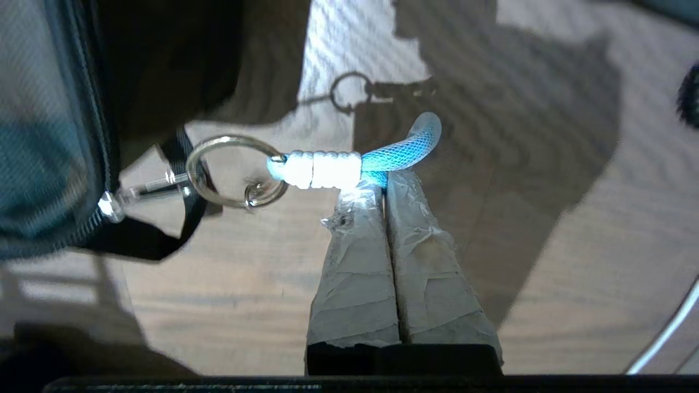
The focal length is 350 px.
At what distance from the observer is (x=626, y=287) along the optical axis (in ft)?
1.101

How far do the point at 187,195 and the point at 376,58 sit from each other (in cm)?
18.5

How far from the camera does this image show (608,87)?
24.9 centimetres

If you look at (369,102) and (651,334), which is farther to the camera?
(651,334)

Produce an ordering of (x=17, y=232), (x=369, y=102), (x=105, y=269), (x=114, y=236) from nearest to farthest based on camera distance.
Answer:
(x=17, y=232) < (x=114, y=236) < (x=369, y=102) < (x=105, y=269)

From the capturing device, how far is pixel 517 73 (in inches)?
9.67

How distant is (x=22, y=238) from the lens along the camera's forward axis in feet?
0.363

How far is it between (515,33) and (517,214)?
14.3 centimetres

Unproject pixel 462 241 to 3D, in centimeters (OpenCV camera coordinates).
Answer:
(9.9, 3.9, 31.2)

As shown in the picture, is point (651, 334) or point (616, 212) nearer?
point (616, 212)

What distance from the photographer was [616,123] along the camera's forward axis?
26.1 cm

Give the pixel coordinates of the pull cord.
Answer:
(401, 154)

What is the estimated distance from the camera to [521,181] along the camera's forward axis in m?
0.284

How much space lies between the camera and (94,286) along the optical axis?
35.4 cm

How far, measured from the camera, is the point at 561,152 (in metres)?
0.271

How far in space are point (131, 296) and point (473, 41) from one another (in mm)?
388

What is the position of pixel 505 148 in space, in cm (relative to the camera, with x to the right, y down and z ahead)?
(11.9, -3.8, 27.1)

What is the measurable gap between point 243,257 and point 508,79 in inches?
10.43
